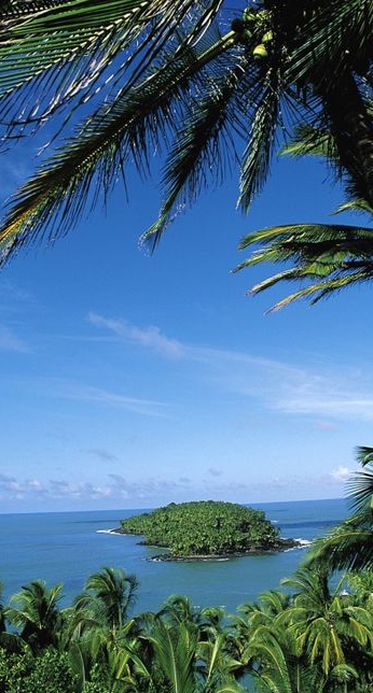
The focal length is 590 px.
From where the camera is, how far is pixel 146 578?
72.9m

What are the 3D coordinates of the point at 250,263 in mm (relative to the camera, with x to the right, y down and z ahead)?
(985, -1289, 9002)

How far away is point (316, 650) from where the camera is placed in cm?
1640

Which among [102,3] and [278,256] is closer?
[102,3]

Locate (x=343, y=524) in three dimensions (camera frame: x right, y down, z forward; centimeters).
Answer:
(244, 275, 938)

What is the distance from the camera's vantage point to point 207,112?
6259 mm

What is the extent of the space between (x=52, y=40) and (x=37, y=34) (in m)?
0.11

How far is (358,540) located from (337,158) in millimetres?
5678

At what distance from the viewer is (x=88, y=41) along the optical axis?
1.84 meters

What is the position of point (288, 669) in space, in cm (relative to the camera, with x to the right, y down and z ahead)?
(237, 744, 1423)

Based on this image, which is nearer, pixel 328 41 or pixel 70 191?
pixel 328 41

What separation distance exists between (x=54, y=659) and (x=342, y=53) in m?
13.9

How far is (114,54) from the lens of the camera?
1.81m

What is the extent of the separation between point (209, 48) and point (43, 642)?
2534cm

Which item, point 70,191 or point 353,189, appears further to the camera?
point 353,189

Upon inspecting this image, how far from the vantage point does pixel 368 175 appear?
5.18 m

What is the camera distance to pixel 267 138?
650 centimetres

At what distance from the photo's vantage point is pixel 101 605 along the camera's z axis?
28335 mm

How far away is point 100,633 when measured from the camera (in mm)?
21287

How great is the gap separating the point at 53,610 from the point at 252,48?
27073mm

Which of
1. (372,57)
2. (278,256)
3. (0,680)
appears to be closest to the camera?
(372,57)

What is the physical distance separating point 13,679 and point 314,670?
699cm

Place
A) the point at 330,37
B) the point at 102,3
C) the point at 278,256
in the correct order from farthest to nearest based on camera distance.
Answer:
the point at 278,256, the point at 330,37, the point at 102,3
